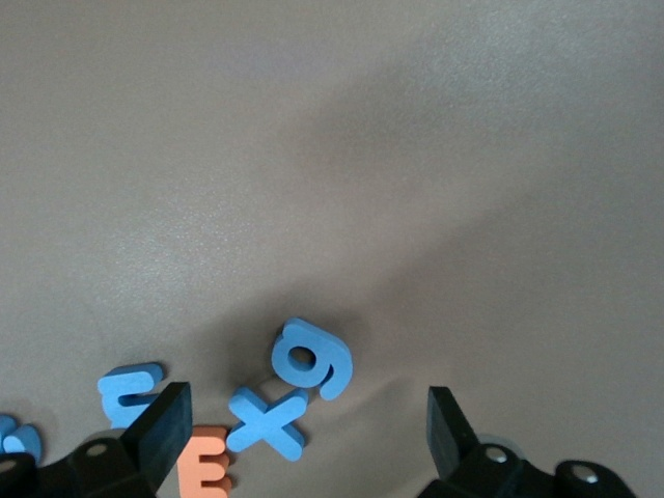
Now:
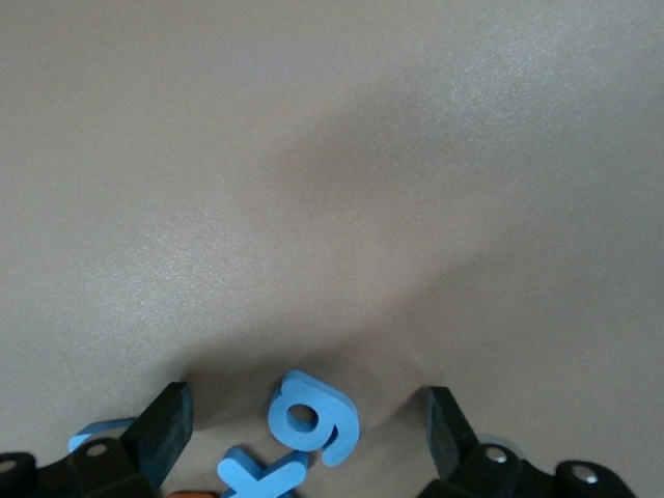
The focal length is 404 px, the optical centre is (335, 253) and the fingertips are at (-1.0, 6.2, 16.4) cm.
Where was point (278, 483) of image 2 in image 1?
[283, 415]
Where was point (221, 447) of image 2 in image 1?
[231, 385]
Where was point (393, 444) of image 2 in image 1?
[384, 382]
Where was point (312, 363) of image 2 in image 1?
[311, 309]
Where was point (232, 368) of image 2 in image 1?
[239, 316]
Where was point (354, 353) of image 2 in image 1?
[348, 302]
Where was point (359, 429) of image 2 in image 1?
[352, 368]
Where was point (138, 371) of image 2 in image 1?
[155, 321]
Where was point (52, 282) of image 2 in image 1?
[75, 243]
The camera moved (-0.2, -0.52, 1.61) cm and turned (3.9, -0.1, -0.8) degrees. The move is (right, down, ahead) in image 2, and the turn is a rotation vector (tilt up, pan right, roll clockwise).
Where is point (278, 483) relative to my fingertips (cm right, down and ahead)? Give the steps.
In image 1: (283, 415)
Lens distortion: small
Without the rotation = (283, 415) rotated by (-3.9, 0.1, 0.8) degrees = (280, 447)
Shift in y = 447 - 483 = -36 px
Pixels from centre = 447 - 253 = 194 px
Depth = (focal length · move down - pixels from centre · move ahead) / shift = (404 · (-0.52) - 194 · 1.61) / (-36) = (-210.08 - 312.34) / (-36) = -522.42 / (-36) = 14.5 cm
Right of the camera = (x - centre x) · depth / focal length = (278 - 335) · 14.5 / 404 = -2.0 cm
Down from the camera = (y - centre y) · depth / focal length = (483 - 253) · 14.5 / 404 = 8.3 cm
From the fingertips = (right, down, depth) - fingertips = (-2.0, 8.3, 14.5) - (-1.0, 6.2, 16.4) = (-1.0, 2.1, -1.9) cm
Would closing now pinch that exact spot? no
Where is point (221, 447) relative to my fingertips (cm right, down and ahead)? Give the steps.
In image 1: (231, 385)
Lens distortion: small
Without the rotation = (231, 385) rotated by (-3.9, 0.1, 0.8) degrees = (227, 415)
Shift in y = 415 - 447 = -32 px
Pixels from centre = 415 - 253 = 162 px
Depth = (focal length · move down - pixels from centre · move ahead) / shift = (404 · (-0.52) - 162 · 1.61) / (-32) = (-210.08 - 260.82) / (-32) = -470.9 / (-32) = 14.7 cm
Right of the camera = (x - centre x) · depth / focal length = (221 - 335) · 14.7 / 404 = -4.1 cm
Down from the camera = (y - centre y) · depth / focal length = (447 - 253) · 14.7 / 404 = 7.1 cm
From the fingertips = (right, down, depth) - fingertips = (-4.1, 7.1, 14.7) - (-1.0, 6.2, 16.4) = (-3.1, 0.9, -1.7) cm
Would closing now pinch that exact spot? maybe
